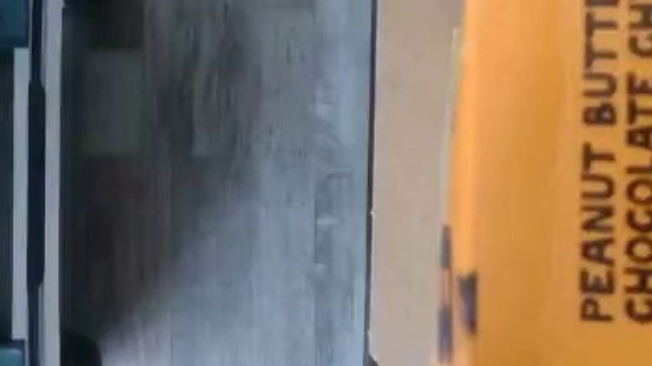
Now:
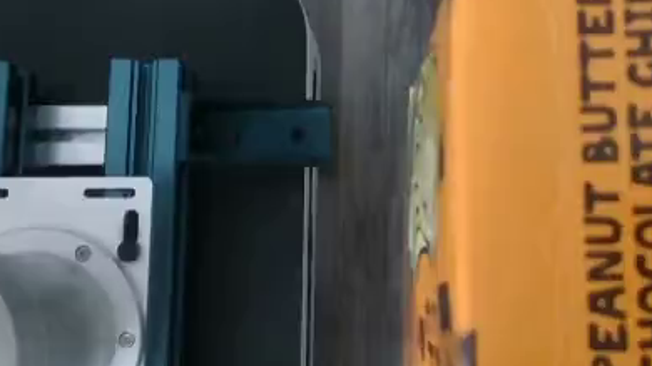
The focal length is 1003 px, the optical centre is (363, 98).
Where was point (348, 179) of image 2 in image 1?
[153, 50]
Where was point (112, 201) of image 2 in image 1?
out of view
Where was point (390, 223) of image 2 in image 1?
[193, 92]
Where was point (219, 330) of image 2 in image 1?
out of view
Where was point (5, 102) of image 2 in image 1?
out of view
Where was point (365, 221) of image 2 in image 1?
[169, 91]
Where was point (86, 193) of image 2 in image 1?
out of view
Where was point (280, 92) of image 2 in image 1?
out of view
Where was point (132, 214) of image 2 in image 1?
out of view
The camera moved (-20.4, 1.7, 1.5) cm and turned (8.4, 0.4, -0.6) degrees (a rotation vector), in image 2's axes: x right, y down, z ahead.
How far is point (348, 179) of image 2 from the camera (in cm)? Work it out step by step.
Same point in image 1: (153, 50)
Lens distortion: small
Without the rotation = (153, 50) rotated by (-8.4, -0.4, 0.6) degrees = (145, 195)
Parallax in x = 145 - 348 = -203 px
Pixels from centre = 145 - 363 = -218 px
Depth = (focal length · move right - pixels from centre · move ahead) / parallax = (1003 · (-20.4) - (-218) · 1.5) / (-203) = (-20461.2 - (-327)) / (-203) = -20134.2 / (-203) = 99.2 cm
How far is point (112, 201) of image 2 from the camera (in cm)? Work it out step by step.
Same point in image 1: out of view, so can't triangulate
Depth ≈ 59.8 cm
